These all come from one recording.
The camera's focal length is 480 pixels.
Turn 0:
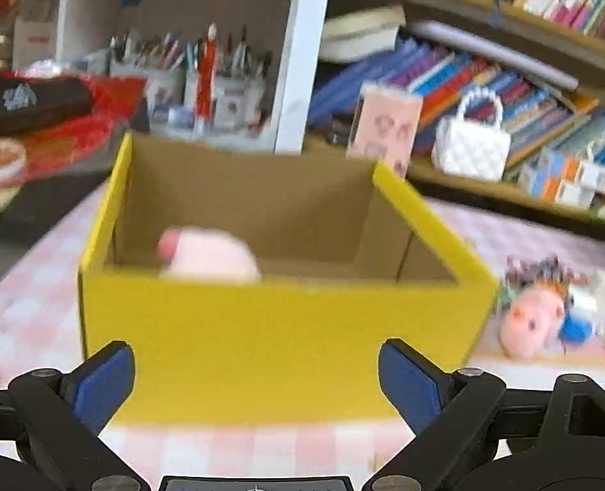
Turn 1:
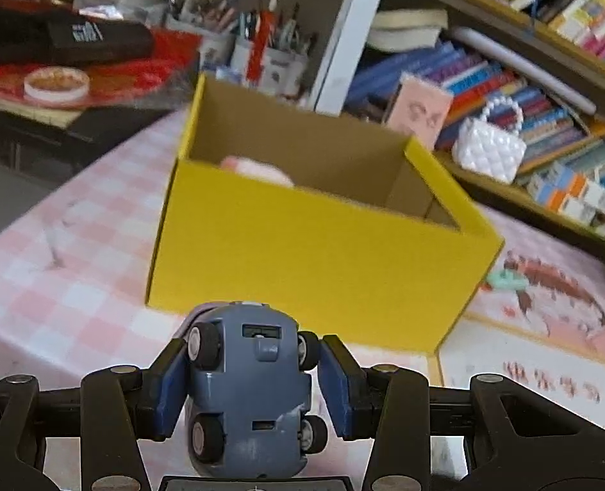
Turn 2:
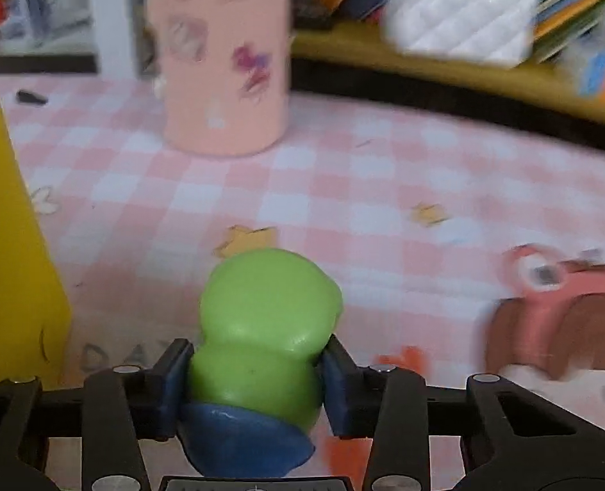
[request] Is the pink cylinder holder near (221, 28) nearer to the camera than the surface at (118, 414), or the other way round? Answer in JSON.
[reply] {"result": "surface at (118, 414)"}
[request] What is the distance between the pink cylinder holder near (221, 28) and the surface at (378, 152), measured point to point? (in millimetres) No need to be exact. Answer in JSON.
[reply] {"result_mm": 139}
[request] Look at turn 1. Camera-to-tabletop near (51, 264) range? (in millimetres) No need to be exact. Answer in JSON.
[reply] {"result_mm": 318}
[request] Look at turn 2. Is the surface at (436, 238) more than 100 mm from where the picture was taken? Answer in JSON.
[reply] {"result": true}
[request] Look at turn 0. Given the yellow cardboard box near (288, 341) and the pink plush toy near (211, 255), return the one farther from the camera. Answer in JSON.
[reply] {"result": "pink plush toy"}
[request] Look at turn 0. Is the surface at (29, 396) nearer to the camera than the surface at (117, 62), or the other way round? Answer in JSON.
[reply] {"result": "surface at (29, 396)"}
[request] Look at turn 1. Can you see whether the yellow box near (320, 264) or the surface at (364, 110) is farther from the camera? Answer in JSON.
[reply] {"result": "surface at (364, 110)"}
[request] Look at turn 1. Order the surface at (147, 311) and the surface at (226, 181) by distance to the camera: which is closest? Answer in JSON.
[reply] {"result": "surface at (226, 181)"}
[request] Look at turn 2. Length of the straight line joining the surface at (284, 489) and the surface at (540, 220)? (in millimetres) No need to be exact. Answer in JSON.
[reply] {"result_mm": 283}
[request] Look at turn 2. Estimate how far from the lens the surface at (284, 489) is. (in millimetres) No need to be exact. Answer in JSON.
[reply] {"result_mm": 62}
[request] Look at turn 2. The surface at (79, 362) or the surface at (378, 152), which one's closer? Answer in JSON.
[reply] {"result": "surface at (79, 362)"}
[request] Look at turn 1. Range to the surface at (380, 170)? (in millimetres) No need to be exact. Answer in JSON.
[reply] {"result_mm": 514}
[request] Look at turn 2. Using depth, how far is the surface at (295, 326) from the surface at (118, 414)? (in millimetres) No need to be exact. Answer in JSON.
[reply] {"result_mm": 61}
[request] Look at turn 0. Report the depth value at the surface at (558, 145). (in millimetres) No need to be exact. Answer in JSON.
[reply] {"result_mm": 759}
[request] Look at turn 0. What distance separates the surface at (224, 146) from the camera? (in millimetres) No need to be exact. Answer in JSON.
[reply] {"result_mm": 756}
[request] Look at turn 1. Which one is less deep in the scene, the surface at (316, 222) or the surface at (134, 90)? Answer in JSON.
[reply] {"result": "surface at (316, 222)"}
